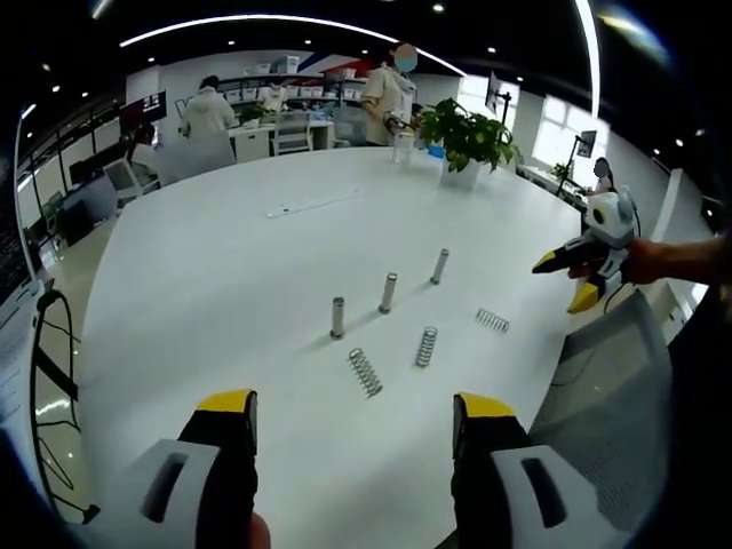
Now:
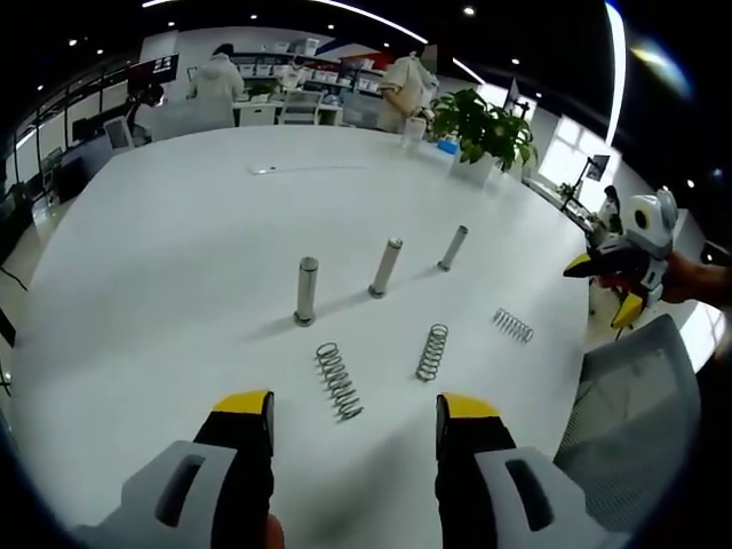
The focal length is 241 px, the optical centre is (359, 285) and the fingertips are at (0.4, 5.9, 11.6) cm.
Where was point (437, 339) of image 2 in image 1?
[429, 337]
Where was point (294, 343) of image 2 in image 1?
[332, 353]
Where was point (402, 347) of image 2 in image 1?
[405, 345]
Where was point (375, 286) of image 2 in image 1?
[383, 306]
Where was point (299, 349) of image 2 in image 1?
[336, 357]
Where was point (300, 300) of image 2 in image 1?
[334, 323]
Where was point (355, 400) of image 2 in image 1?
[377, 382]
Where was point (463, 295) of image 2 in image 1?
[451, 303]
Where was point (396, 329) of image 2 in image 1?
[400, 334]
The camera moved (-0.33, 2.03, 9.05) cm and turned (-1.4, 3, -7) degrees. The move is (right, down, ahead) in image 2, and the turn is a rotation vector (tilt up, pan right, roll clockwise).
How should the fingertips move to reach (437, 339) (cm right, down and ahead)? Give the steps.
In image 1: (429, 337)
Lens distortion: small
With the camera's turn undone = (429, 337) rotated by (1.4, -3, 7) degrees = (409, 337)
Shift in x = 409 - 437 = -28 px
Pixels from centre = 409 - 359 = 50 px
Depth = (focal length · move right - pixels from centre · move ahead) / shift = (241 · (-0.33) - 50 · 9.05) / (-28) = (-79.53 - 452.5) / (-28) = -532.03 / (-28) = 19.0 cm
Right of the camera ≈ 6.5 cm
Down from the camera ≈ 4.5 cm
From the fingertips = (right, down, depth) - fingertips = (6.5, 4.5, 19.0) - (0.4, 5.9, 11.6) = (6.1, -1.4, 7.4) cm
Between the fingers? no
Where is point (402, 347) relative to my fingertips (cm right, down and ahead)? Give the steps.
In image 1: (405, 345)
Lens distortion: small
With the camera's turn undone = (405, 345) rotated by (1.4, -3, 7) degrees = (385, 343)
Shift in x = 385 - 402 = -17 px
Pixels from centre = 385 - 359 = 26 px
Depth = (focal length · move right - pixels from centre · move ahead) / shift = (241 · (-0.33) - 26 · 9.05) / (-17) = (-79.53 - 235.3) / (-17) = -314.83 / (-17) = 18.5 cm
Right of the camera ≈ 3.4 cm
Down from the camera ≈ 4.9 cm
From the fingertips = (right, down, depth) - fingertips = (3.4, 4.9, 18.5) - (0.4, 5.9, 11.6) = (3.0, -1.0, 6.9) cm
Between the fingers? no
